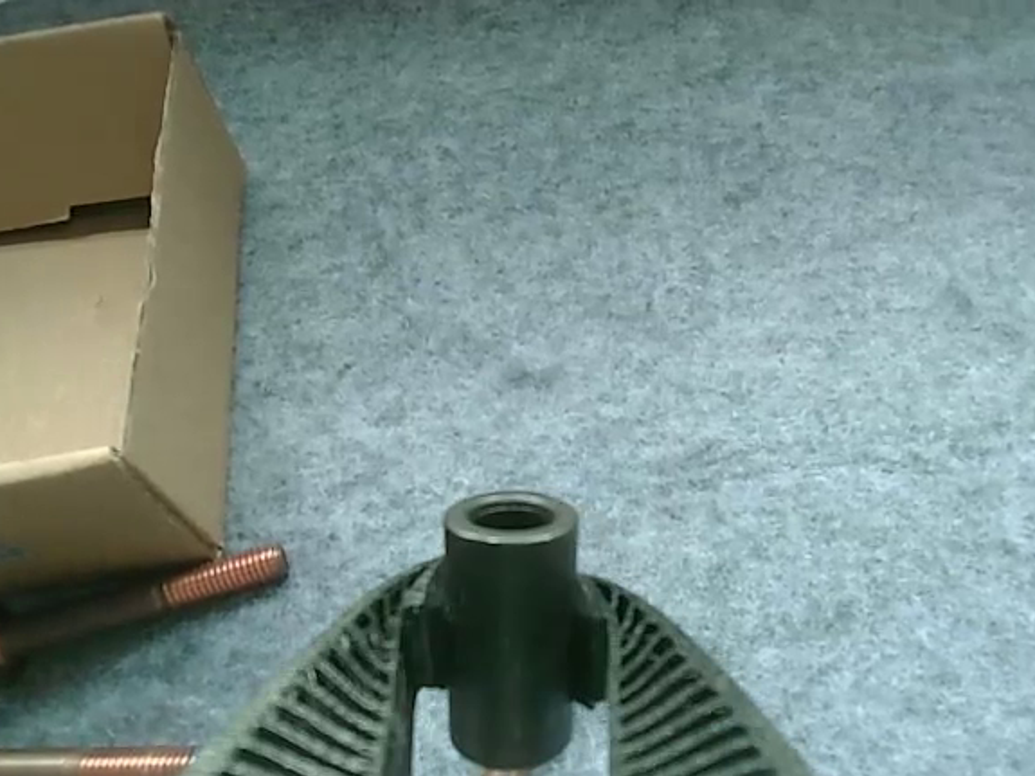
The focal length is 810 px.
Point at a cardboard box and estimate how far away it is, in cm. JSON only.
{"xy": [103, 171], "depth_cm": 25.7}
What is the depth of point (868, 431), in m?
0.215
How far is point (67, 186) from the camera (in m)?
0.258
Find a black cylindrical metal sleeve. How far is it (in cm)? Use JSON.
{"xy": [508, 575], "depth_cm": 10.9}
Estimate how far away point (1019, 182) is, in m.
0.260
